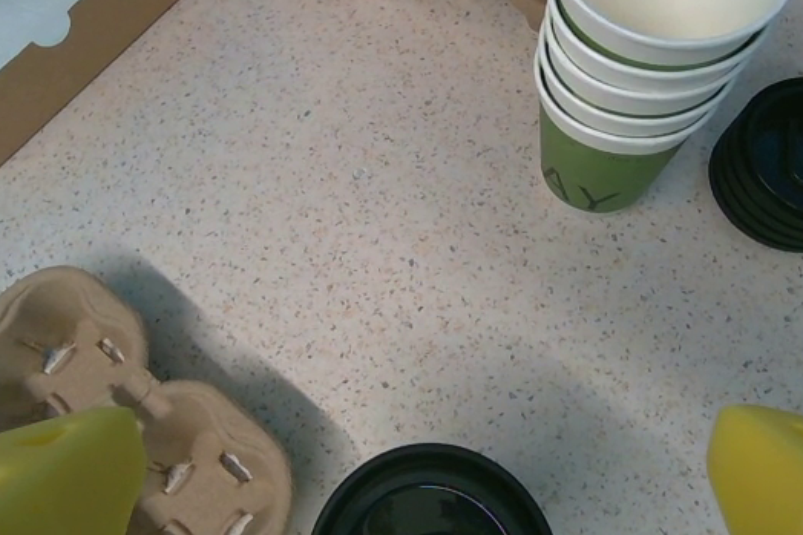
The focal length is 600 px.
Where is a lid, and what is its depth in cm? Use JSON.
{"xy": [432, 514], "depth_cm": 20.2}
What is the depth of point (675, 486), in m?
0.303
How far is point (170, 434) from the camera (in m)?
0.317
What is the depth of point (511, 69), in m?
0.422
